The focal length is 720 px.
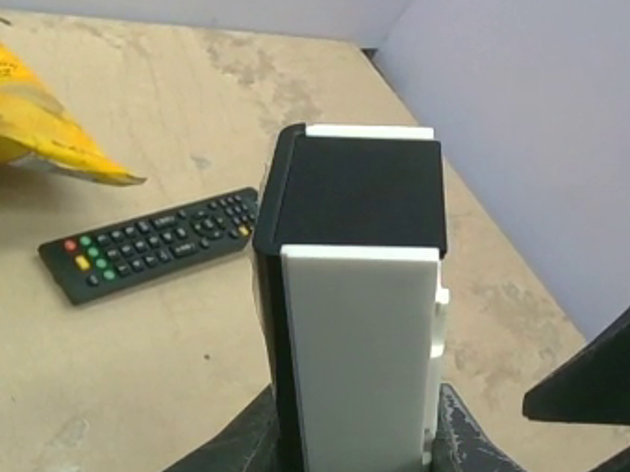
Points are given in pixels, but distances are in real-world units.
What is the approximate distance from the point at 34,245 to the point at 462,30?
1.930ft

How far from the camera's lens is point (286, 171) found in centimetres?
9.3

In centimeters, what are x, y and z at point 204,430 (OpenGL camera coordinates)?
(-6.9, -12.4, -46.5)

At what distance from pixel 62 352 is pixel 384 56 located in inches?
25.79

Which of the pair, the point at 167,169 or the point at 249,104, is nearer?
the point at 167,169

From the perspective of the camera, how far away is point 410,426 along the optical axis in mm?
99

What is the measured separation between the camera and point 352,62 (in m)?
0.898

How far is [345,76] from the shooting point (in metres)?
0.865

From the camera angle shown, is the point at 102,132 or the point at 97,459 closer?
the point at 97,459

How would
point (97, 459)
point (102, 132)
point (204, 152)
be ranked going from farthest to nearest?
1. point (204, 152)
2. point (102, 132)
3. point (97, 459)

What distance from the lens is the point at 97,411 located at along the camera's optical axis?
1.442 ft

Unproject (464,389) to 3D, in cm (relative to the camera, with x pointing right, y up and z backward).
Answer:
(12.9, -13.3, -60.9)

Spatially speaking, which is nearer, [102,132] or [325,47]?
[102,132]

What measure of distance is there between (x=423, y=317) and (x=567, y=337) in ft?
2.340

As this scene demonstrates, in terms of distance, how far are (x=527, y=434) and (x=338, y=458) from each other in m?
0.558

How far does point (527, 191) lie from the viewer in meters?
0.837

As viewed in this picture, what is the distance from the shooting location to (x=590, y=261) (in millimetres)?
787

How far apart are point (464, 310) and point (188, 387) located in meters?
0.306

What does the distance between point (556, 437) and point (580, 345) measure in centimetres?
15.1

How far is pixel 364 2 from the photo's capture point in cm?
88.6

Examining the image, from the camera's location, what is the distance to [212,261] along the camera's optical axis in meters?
0.564

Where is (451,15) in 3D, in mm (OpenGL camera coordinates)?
(169, 271, -891)

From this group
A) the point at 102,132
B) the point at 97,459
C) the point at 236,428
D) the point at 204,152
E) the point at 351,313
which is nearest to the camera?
the point at 351,313
